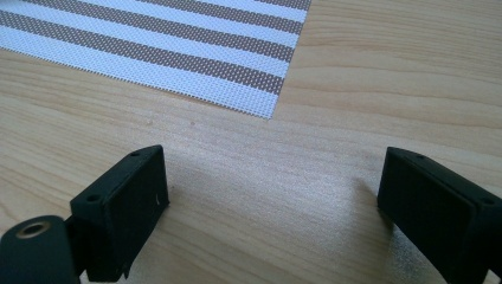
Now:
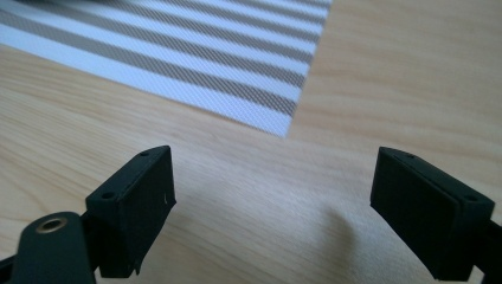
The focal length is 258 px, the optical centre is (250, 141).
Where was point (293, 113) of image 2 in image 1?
[279, 91]
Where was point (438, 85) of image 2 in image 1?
[449, 48]
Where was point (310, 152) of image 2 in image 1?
[299, 133]
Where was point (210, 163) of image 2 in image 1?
[187, 153]
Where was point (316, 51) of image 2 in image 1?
[307, 20]
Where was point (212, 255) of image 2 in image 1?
[189, 254]
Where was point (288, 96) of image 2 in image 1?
[274, 73]
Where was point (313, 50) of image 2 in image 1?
[303, 19]
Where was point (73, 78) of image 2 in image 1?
[42, 70]
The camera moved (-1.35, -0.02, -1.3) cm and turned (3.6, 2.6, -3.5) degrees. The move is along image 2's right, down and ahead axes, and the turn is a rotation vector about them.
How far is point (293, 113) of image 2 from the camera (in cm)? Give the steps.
In image 1: (279, 91)
Lens distortion: small
With the camera's turn undone = (279, 91) rotated by (-3.6, -2.6, 3.5) degrees = (269, 109)
Shift in x = 269 - 293 = -24 px
Pixels from centre = 269 - 250 = 19 px
Depth = (focal length * move right - pixels from centre * move ahead) / shift = (258 * (-1.35) - 19 * (-1.3)) / (-24) = (-348.3 - (-24.7)) / (-24) = -323.6 / (-24) = 13.5 cm
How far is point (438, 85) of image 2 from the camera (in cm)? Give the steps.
In image 1: (449, 48)
Lens distortion: small
With the camera's turn undone = (449, 48) rotated by (-3.6, -2.6, 3.5) degrees = (432, 80)
Shift in x = 432 - 438 = -6 px, too small to triangulate
Estimated depth ≈ 16.3 cm
